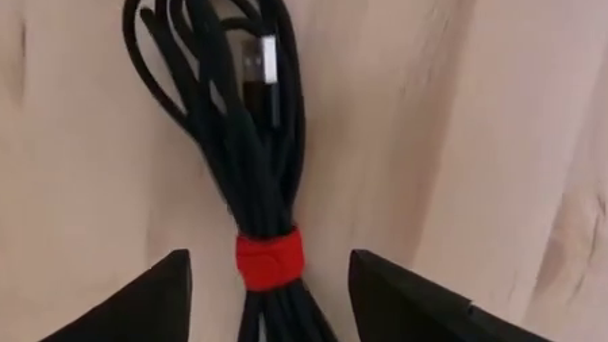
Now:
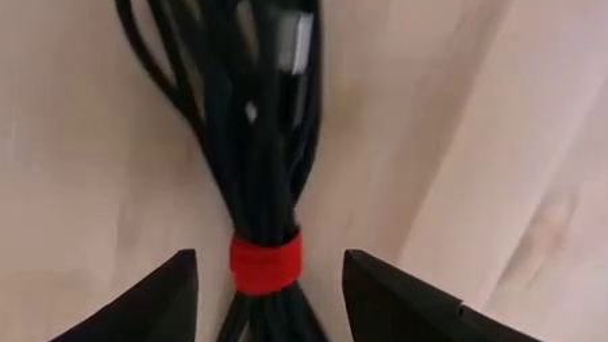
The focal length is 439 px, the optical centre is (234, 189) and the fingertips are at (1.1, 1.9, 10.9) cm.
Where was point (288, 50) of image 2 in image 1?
[260, 65]
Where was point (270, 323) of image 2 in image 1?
[277, 321]
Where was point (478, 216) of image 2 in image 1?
[493, 219]
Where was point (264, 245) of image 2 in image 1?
[259, 239]
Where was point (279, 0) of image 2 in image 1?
[248, 30]
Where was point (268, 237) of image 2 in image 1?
[262, 231]
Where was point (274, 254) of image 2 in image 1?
[271, 248]
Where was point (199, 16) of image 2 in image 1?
[188, 54]
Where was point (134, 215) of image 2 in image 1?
[159, 226]
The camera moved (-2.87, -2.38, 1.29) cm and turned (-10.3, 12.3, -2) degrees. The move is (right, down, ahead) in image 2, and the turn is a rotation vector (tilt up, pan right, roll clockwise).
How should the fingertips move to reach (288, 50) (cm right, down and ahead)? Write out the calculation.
Match in image 1: (260, 65)
Lens distortion: small
Without the rotation = (260, 65) rotated by (10.3, -12.3, 2) degrees = (170, -28)
Parallax in x = 170 - 288 = -118 px
Pixels from centre = 170 - 234 = -64 px
Depth = (focal length * move right - pixels from centre * move ahead) / parallax = (439 * (-2.87) - (-64) * 1.29) / (-118) = (-1259.93 - (-82.56)) / (-118) = -1177.37 / (-118) = 10.0 cm
Right of the camera = (x - centre x) * depth / focal length = (288 - 234) * 10.0 / 439 = 1.2 cm
Down from the camera = (y - centre y) * depth / focal length = (50 - 189) * 10.0 / 439 = -3.2 cm
Offset = (right, down, depth) - fingertips = (1.2, -3.2, 10.0) - (1.1, 1.9, 10.9) = (0.1, -5.1, -0.9) cm
Would closing now pinch that exact spot? no
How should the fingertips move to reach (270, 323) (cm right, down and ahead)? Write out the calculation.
Match in image 1: (277, 321)
Lens distortion: small
Without the rotation = (277, 321) rotated by (10.3, -12.3, 2) degrees = (179, 238)
Parallax in x = 179 - 270 = -91 px
Pixels from centre = 179 - 234 = -55 px
Depth = (focal length * move right - pixels from centre * move ahead) / parallax = (439 * (-2.87) - (-55) * 1.29) / (-91) = (-1259.93 - (-70.95)) / (-91) = -1188.98 / (-91) = 13.1 cm
Right of the camera = (x - centre x) * depth / focal length = (270 - 234) * 13.1 / 439 = 1.1 cm
Down from the camera = (y - centre y) * depth / focal length = (323 - 189) * 13.1 / 439 = 4.0 cm
Offset = (right, down, depth) - fingertips = (1.1, 4.0, 13.1) - (1.1, 1.9, 10.9) = (0.0, 2.1, 2.2) cm
Would closing now pinch that exact spot? no
